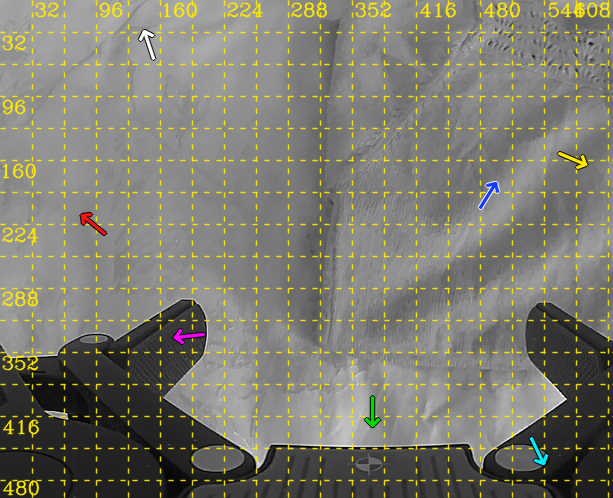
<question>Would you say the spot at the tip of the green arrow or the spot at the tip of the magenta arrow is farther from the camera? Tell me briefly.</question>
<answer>That would be the spot at the tip of the green arrow.</answer>
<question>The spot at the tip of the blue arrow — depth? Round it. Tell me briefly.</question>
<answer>The depth is 25 centimeters.</answer>
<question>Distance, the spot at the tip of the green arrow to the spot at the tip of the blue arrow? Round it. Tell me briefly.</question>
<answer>The distance is about 14 centimeters.</answer>
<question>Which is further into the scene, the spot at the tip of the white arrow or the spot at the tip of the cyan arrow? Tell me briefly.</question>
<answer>The spot at the tip of the white arrow is farther.</answer>
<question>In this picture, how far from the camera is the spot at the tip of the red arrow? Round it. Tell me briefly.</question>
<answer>30 centimeters or so.</answer>
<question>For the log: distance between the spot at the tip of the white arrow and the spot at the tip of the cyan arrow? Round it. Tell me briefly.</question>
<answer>They're about 37 centimeters apart.</answer>
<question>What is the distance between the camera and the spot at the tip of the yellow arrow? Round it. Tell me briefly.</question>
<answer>Roughly 24 centimeters from the viewpoint.</answer>
